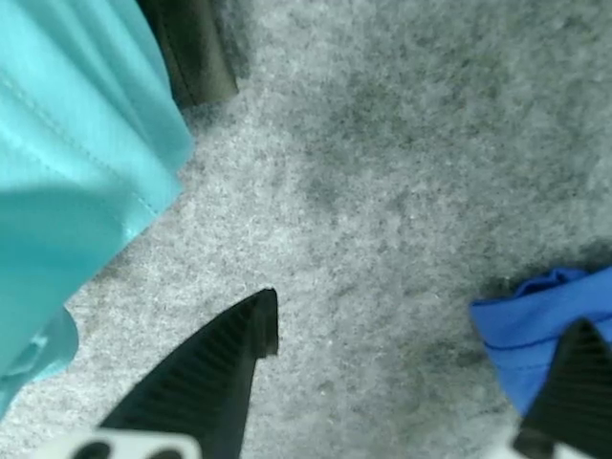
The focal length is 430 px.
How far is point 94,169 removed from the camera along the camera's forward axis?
0.092 metres

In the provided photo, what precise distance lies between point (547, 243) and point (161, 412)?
0.139m

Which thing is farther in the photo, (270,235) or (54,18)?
(270,235)

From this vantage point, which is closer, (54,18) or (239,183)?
(54,18)

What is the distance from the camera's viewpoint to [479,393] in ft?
0.648

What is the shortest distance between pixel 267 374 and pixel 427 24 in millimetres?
146

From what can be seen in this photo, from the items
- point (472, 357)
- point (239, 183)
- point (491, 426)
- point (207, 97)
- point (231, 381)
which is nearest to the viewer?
point (231, 381)

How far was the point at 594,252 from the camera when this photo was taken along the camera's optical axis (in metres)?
0.158

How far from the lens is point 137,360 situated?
18.4 centimetres

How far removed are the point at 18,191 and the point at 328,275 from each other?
104 mm

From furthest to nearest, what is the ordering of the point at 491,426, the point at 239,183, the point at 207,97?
the point at 491,426, the point at 239,183, the point at 207,97

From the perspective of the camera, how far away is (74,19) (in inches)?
2.95

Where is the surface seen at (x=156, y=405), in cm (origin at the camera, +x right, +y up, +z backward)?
(-2.9, -3.4, -8.4)

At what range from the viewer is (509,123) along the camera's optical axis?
0.133 meters

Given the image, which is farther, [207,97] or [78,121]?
[207,97]

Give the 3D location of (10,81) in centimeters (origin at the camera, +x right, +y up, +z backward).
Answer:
(-5.1, 2.6, -7.4)

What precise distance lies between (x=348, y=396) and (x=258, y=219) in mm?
98

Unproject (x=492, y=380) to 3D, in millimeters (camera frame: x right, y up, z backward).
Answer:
(84, -66, -193)

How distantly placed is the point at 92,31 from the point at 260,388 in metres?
0.157

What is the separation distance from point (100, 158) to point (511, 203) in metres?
0.126

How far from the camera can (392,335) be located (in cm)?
17.8

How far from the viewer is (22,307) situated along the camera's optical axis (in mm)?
81

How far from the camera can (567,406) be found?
0.268ft
